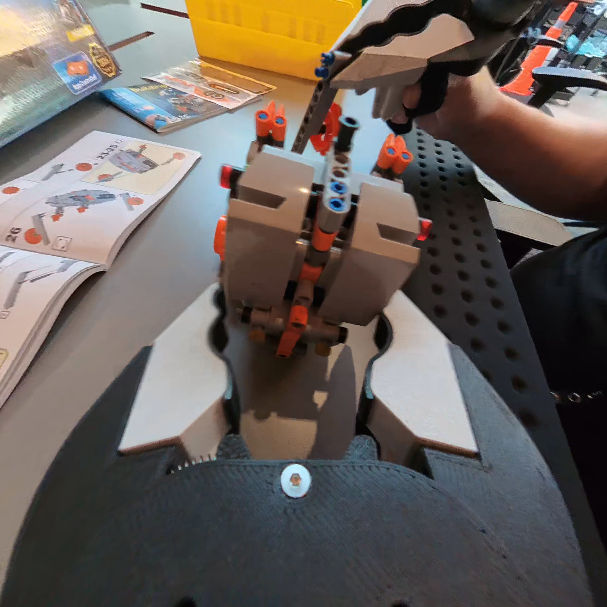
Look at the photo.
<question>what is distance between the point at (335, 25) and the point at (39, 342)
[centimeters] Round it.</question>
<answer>57</answer>
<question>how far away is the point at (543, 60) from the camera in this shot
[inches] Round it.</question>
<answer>108</answer>
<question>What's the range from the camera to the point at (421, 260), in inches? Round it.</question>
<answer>8</answer>
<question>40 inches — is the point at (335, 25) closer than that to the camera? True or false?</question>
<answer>true</answer>
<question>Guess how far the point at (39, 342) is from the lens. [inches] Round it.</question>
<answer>6</answer>
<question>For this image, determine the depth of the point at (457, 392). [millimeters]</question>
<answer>71</answer>
